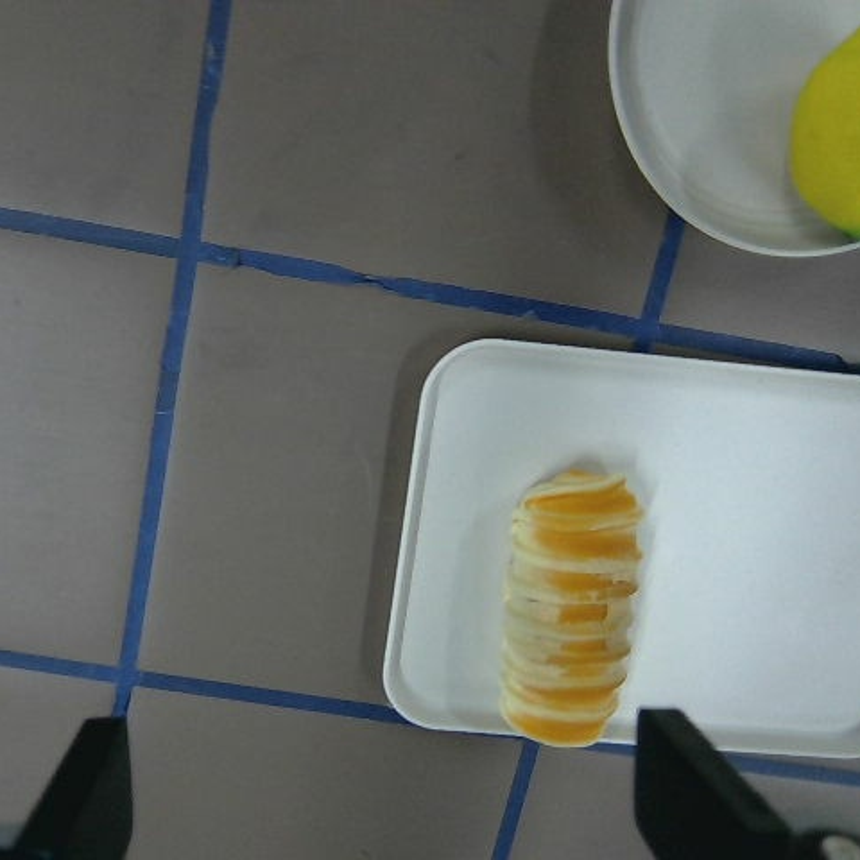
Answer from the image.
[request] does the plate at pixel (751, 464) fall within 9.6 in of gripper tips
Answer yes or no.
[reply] no
